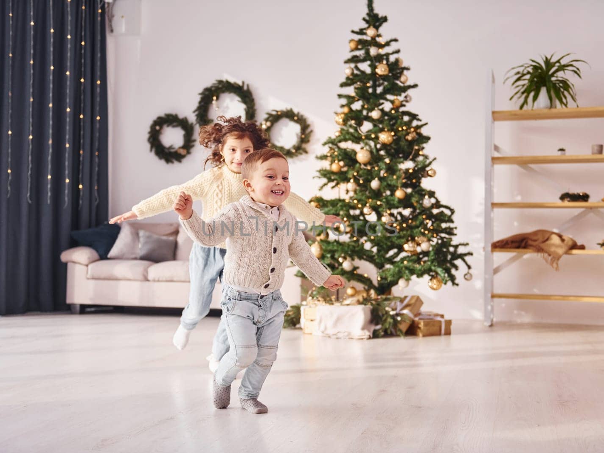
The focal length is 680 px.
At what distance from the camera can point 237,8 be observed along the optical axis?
6.09 m

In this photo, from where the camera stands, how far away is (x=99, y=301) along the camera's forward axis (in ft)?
17.8

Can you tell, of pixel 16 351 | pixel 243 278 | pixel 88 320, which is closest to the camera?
pixel 243 278

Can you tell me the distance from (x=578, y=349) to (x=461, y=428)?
6.58 ft

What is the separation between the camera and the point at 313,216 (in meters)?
3.06

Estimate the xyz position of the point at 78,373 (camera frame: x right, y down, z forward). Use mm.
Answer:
(-1006, 662, 3047)

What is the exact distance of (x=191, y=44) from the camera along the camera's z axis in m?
6.22

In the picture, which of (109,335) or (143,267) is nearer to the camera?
(109,335)

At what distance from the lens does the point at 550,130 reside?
5303mm

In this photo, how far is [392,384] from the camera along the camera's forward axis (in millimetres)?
2883

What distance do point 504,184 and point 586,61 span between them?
3.65 feet

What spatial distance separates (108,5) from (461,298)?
4.17 m

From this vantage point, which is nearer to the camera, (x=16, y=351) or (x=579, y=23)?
(x=16, y=351)

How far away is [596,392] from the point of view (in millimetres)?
2751

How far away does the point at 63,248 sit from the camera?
570cm

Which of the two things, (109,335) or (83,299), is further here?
(83,299)

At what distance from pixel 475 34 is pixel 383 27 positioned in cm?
76

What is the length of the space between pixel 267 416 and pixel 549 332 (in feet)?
9.67

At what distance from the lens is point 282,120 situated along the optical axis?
5.98 m

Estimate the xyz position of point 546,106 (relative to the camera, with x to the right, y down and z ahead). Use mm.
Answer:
(1789, -875, 4959)

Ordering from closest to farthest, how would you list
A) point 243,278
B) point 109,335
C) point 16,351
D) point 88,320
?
point 243,278 < point 16,351 < point 109,335 < point 88,320

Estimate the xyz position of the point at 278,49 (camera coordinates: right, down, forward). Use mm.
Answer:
(-210, -1564, 5983)

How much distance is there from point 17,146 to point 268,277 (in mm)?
3793
